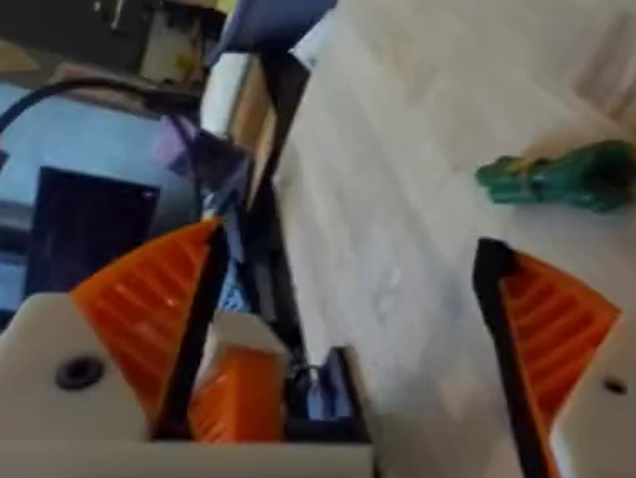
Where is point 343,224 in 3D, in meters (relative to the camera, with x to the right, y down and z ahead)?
(0.026, -0.015, 0.622)

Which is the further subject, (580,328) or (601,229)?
(601,229)

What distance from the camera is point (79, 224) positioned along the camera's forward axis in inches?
74.22

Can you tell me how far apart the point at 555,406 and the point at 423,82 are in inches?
15.92

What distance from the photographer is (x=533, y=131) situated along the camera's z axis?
35.4 centimetres

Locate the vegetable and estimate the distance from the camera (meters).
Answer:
(563, 176), 0.282 meters

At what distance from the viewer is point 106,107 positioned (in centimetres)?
295.5

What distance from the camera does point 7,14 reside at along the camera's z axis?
5.098 m

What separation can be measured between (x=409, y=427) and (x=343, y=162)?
32.0 centimetres

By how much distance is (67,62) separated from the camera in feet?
10.590

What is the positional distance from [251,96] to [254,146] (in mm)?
261

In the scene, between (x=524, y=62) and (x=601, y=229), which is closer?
(x=601, y=229)

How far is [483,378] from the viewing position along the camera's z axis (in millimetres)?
354

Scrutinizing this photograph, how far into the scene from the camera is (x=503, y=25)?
40.8 cm

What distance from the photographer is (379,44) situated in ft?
2.057

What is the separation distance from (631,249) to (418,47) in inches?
12.65

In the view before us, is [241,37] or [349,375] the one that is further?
[241,37]

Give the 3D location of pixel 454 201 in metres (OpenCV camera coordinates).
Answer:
(0.096, -0.026, 0.422)
